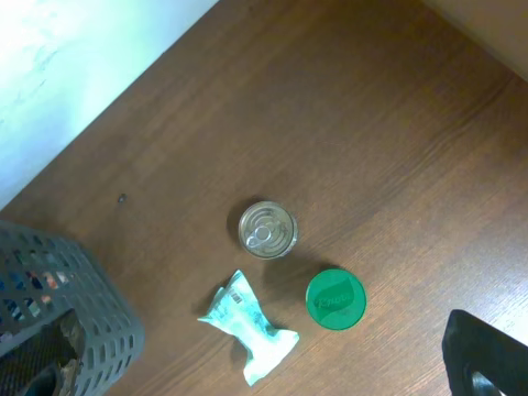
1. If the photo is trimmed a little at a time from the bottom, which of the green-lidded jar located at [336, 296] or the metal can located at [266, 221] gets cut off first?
The green-lidded jar.
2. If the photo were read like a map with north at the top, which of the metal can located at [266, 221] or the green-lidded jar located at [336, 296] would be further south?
The green-lidded jar.
